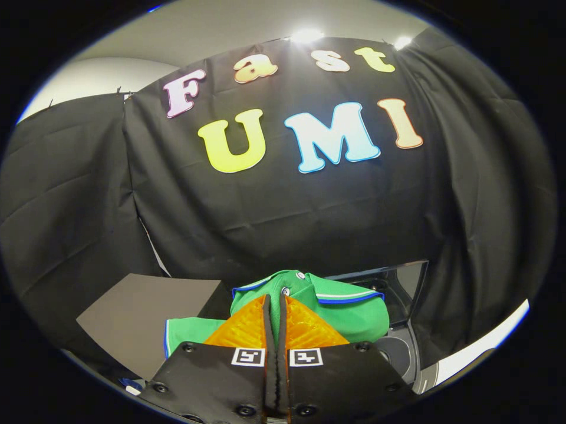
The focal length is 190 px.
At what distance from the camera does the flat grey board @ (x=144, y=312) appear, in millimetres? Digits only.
263
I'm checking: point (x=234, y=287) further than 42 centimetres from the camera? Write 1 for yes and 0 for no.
1
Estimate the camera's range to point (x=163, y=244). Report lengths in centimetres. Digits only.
91.5
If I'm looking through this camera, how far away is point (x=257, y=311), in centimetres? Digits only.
10.7
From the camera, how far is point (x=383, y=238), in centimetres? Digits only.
82.6
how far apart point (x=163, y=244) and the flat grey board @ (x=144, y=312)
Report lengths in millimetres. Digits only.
757
